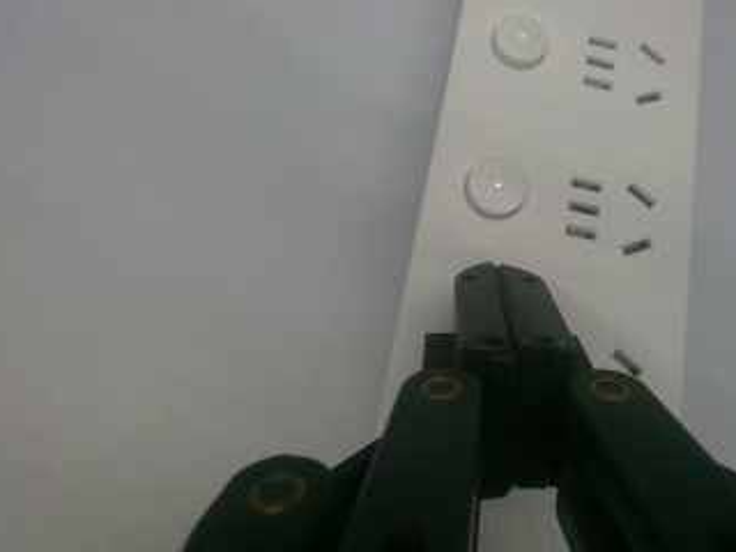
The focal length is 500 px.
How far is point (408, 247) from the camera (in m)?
0.147
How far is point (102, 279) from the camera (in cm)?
13.3
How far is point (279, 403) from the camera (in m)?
0.132
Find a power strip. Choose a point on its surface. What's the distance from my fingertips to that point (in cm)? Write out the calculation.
Where the fingertips would meet: pixel (478, 304), depth ~ 11.2 cm
Power strip: pixel (562, 148), depth ~ 13.2 cm
Forward = object depth - fingertip depth = 13.2 - 11.2 = 2.0 cm
Right of the fingertips ~ 2.4 cm
Down from the fingertips ~ -4.0 cm
Total distance = sqrt(forward**2 + right**2 + down**2) = sqrt(2.0**2 + 2.4**2 + (-4.0)**2) = 5.1 cm
